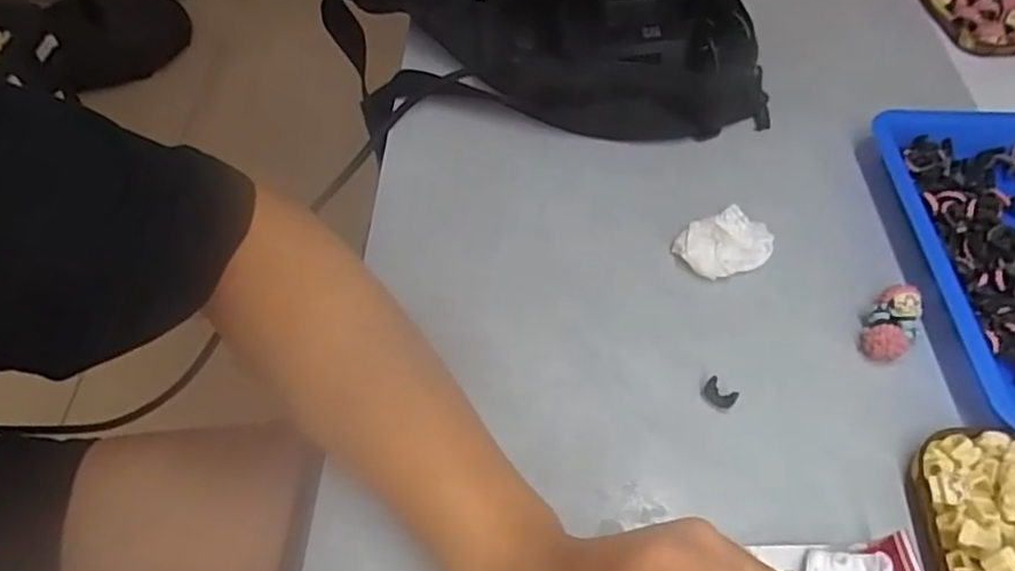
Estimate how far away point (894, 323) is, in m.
0.34
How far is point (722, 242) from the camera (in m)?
0.37
